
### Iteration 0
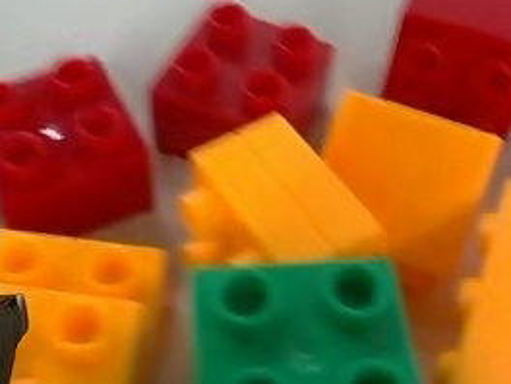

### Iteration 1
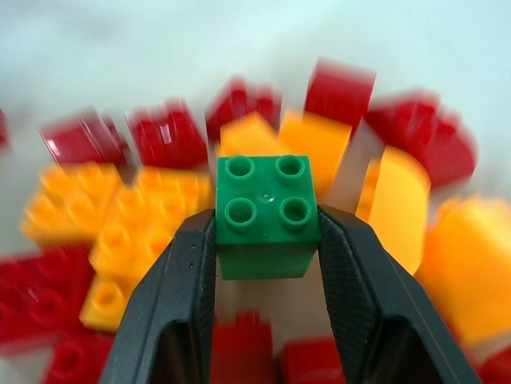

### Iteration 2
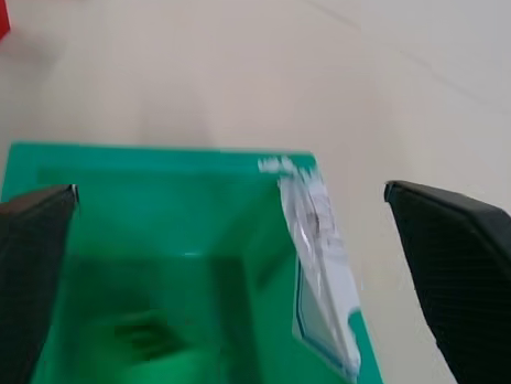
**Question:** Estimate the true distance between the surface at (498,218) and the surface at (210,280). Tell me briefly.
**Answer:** Around 15.1 cm.

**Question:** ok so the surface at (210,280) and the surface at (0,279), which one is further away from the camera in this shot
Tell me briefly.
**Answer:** The surface at (210,280).

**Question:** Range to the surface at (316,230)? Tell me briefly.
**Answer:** Looks like 15.5 cm.

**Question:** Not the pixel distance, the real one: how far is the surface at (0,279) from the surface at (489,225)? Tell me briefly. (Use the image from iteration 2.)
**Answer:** Roughly 7.7 cm.

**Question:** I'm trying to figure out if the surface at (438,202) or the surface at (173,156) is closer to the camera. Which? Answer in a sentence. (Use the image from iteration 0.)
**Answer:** That's the surface at (438,202).

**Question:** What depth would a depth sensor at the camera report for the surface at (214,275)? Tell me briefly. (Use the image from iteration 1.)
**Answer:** Depth: 8.2 cm.

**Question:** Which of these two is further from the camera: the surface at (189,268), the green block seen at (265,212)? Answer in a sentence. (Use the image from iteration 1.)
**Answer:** The green block seen at (265,212) is the farther one.

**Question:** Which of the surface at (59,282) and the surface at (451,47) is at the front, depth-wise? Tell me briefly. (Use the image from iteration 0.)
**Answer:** Should be the surface at (59,282).

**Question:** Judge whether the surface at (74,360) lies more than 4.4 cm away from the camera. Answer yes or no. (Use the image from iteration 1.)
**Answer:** yes

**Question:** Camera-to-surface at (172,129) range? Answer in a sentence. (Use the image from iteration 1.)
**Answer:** It's roughly 14.2 cm from the lens.

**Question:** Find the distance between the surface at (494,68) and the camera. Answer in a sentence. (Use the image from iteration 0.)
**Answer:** That's 16.0 cm.

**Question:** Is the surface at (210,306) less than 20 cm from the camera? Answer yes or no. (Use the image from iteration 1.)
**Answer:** yes

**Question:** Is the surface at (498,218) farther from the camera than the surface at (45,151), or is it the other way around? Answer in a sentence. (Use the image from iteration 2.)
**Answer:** The surface at (45,151), it's more distant.

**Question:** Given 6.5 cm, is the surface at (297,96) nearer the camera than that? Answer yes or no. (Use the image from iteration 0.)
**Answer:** no

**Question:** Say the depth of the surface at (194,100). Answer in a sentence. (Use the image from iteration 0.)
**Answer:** It's 16.0 cm away.

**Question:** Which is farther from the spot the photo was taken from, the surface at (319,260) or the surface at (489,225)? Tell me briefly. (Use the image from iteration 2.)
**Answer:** Farther: the surface at (319,260)

